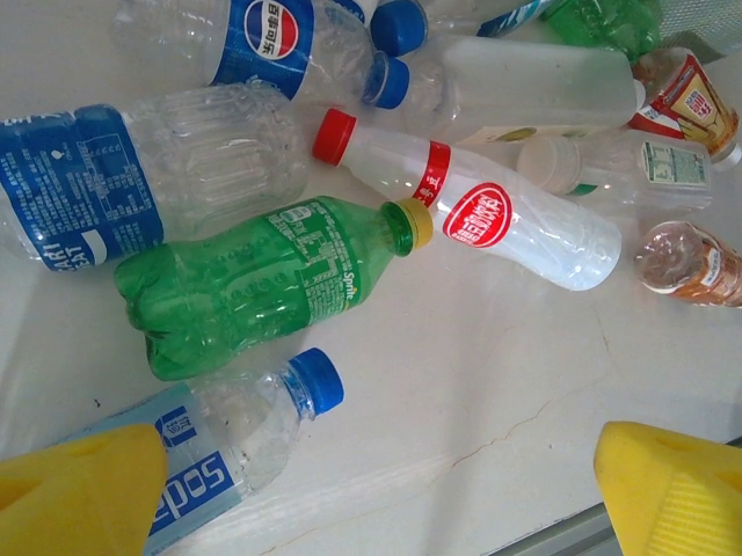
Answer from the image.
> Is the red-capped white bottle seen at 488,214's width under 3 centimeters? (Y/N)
N
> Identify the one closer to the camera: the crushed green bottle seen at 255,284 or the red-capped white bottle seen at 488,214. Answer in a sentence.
That would be the crushed green bottle.
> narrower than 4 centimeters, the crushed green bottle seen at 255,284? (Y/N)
N
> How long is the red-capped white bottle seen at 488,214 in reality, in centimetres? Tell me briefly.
Around 20.1 centimeters, longest side.
